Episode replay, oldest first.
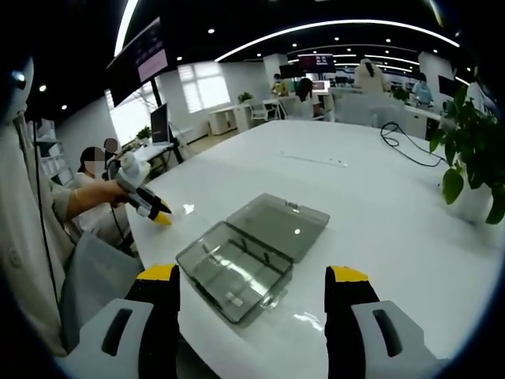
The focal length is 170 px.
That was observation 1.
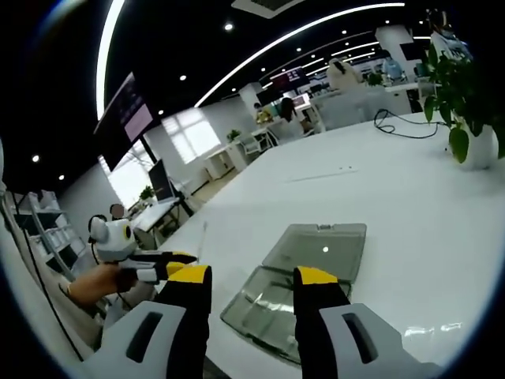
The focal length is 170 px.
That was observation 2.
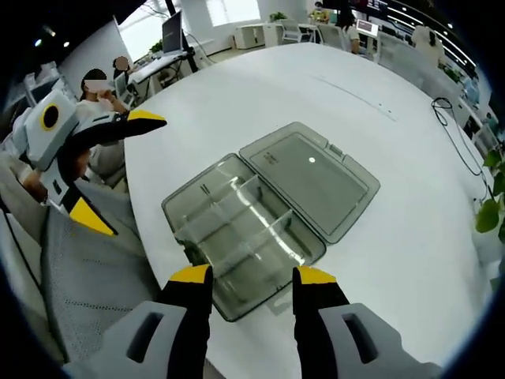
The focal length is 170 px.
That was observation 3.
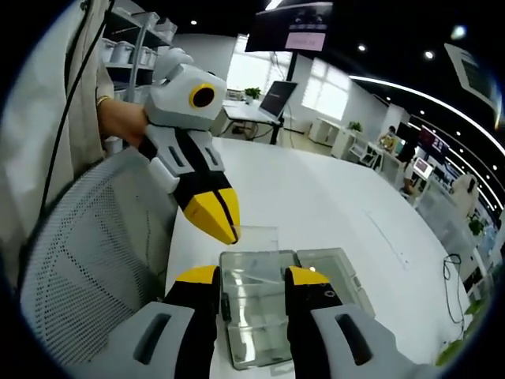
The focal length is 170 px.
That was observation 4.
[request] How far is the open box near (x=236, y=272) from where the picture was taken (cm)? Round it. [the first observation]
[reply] 26 cm
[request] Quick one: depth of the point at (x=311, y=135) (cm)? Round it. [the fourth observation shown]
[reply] 449 cm
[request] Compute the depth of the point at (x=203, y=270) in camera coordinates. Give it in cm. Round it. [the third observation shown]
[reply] 10 cm
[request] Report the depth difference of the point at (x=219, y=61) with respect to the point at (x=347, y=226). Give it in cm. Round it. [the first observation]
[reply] 401 cm
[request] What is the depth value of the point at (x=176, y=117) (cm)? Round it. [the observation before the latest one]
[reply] 37 cm
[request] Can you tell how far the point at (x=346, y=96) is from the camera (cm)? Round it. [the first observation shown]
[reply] 82 cm
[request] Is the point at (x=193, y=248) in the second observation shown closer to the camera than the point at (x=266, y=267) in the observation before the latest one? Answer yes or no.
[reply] no
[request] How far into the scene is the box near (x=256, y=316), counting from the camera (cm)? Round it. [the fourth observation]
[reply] 19 cm
